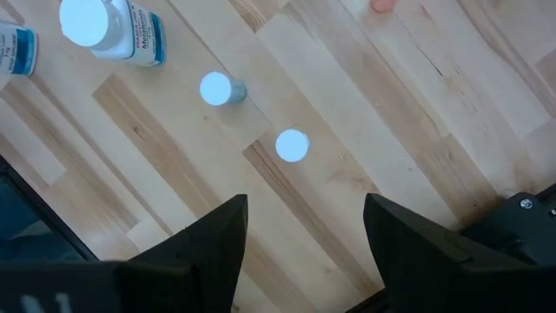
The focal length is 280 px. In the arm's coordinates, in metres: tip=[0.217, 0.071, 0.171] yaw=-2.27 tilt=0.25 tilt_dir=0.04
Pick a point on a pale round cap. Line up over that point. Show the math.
Pale round cap: at (292, 142)
Going straight down, the gripper lands at: (323, 146)
Offset right in the image: about -0.024 m
Offset up in the image: about 0.011 m
Image right, in the arm's axes = (cos(yaw), sin(yaw)) = (cos(-2.27), sin(-2.27)) = (-0.644, -0.765)
Image up, in the arm's axes = (-sin(yaw), cos(yaw)) = (0.765, -0.644)
Move = offset right * image right + offset up * image up = -0.024 * (-0.644, -0.765) + 0.011 * (0.765, -0.644) = (0.024, 0.011) m
Goal = tip + move = (0.217, 0.071) + (0.024, 0.011) = (0.241, 0.082) m
Length of the move = sqrt(0.024^2 + 0.011^2) = 0.026 m
Lined up before the move (within 0.02 m)? 0.026 >= 0.02, so no
